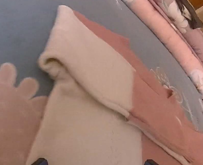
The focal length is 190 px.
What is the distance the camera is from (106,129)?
21.8 cm

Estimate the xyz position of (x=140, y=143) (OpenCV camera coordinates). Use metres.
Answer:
(0.057, 0.086, 0.258)

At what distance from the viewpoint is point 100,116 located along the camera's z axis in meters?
0.222

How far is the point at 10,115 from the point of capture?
5.70 inches

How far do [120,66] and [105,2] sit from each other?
12.05 inches

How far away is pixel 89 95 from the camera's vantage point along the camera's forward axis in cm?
22.2

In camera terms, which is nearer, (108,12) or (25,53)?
(25,53)

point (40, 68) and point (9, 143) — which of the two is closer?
point (9, 143)

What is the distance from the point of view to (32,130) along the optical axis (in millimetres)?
153

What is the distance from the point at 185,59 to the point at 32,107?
84.7 cm

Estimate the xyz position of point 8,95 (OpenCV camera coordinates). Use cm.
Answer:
(-8.2, 0.9, 15.4)

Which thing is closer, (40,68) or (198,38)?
(40,68)

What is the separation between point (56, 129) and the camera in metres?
0.168

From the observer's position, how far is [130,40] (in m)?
0.483

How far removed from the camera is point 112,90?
0.245 meters

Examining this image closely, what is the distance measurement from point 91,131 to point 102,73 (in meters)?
0.083

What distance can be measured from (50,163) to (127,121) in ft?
0.442
